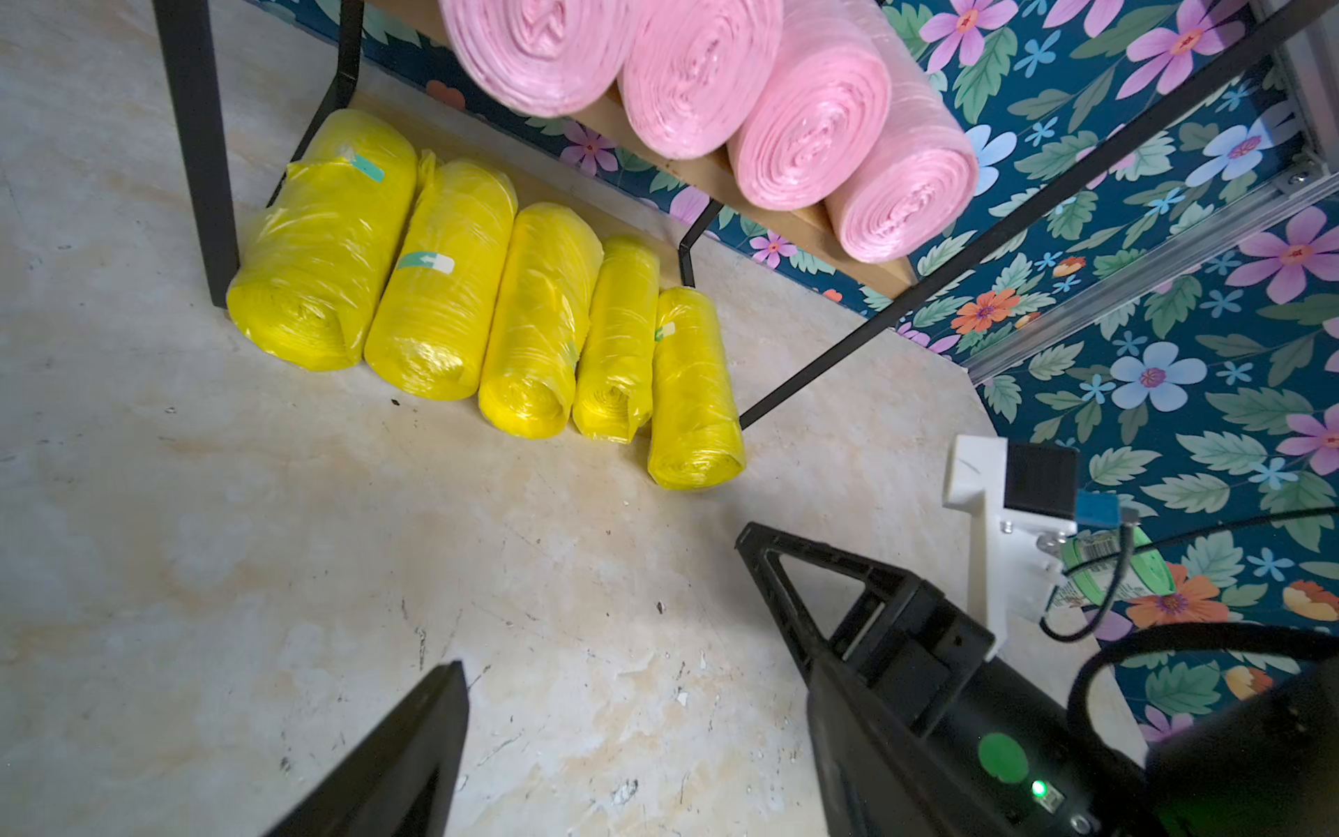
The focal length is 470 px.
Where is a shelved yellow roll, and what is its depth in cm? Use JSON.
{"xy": [434, 315], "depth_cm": 22.4}
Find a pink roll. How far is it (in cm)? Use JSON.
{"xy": [694, 74], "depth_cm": 12.5}
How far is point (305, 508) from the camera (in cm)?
21.0
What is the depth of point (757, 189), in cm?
15.6
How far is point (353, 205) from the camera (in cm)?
22.7
